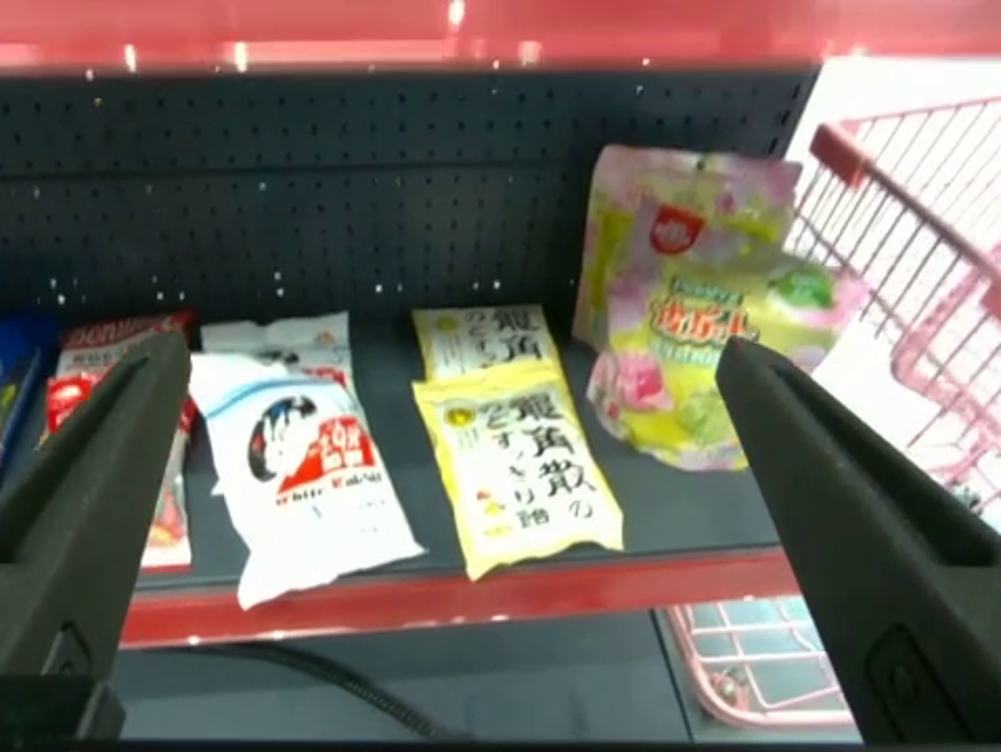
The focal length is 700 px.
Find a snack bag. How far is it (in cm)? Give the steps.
Location: (304, 480)
Edges: (263, 362), (332, 580)
Apparent size = √((332 − 263)² + (580 − 362)²) = 229 px
Real size ≈ 17.7 cm
Distance from the camera = focal length × real size ÷ apparent size = 700 × 17.7 ÷ 229 = 54.1 cm
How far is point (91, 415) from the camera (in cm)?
10.2
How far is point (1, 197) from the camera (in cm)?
57.0
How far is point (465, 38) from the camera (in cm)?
22.3
